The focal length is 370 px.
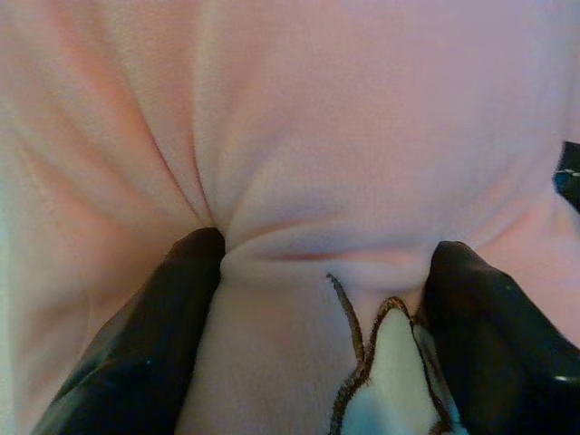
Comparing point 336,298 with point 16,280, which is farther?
point 16,280

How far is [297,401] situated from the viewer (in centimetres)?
6.2

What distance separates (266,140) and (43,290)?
0.228 ft

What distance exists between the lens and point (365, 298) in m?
0.07

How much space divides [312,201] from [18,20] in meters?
0.07

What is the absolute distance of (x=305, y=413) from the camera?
2.43 inches

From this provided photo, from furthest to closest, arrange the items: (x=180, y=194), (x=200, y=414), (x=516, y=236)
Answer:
1. (x=516, y=236)
2. (x=180, y=194)
3. (x=200, y=414)

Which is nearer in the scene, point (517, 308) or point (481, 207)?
point (517, 308)

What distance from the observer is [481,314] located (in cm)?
6.8

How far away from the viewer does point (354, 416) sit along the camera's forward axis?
6.2 cm

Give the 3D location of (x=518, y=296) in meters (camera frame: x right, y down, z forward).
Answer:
(0.041, 0.014, 0.067)

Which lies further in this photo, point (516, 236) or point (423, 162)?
point (516, 236)

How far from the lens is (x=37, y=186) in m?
0.09

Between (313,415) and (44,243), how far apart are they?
0.08 m

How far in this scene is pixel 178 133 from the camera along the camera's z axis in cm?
8.2

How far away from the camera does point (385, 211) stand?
2.84 inches

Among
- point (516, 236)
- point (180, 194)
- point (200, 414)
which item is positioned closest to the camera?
point (200, 414)

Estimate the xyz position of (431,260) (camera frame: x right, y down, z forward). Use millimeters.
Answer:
(31, 9, 81)

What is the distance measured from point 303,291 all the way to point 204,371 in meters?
0.02

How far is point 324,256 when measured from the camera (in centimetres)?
7.1

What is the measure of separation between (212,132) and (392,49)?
40mm

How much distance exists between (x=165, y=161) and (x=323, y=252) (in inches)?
1.74

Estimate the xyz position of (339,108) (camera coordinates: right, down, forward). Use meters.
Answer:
(0.009, -0.021, 0.070)
